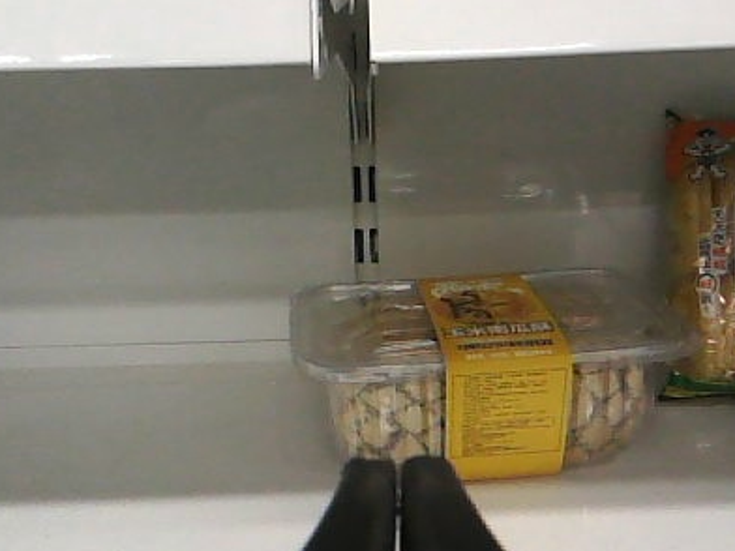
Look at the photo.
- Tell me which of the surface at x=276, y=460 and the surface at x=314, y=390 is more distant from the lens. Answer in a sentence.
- The surface at x=314, y=390 is further.
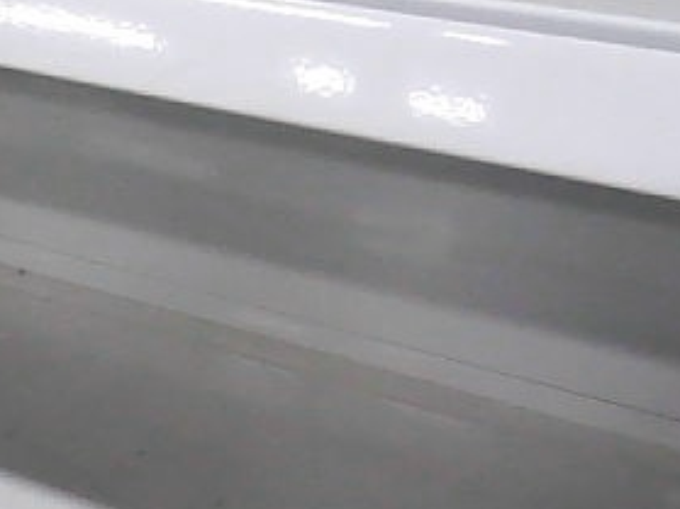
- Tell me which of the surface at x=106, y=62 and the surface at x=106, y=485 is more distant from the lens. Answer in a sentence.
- The surface at x=106, y=485 is further.
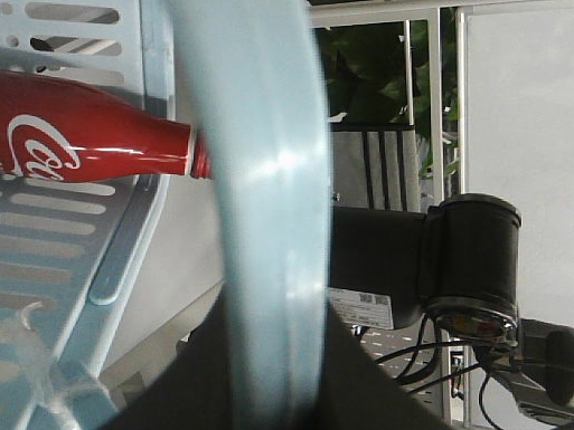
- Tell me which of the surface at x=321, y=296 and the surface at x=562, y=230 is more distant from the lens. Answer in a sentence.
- The surface at x=562, y=230 is further.
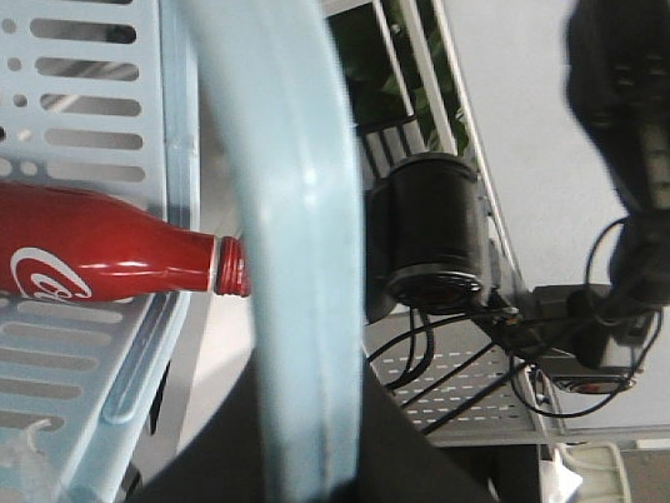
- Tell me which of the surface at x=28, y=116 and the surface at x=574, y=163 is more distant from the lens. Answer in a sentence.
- The surface at x=574, y=163 is further.
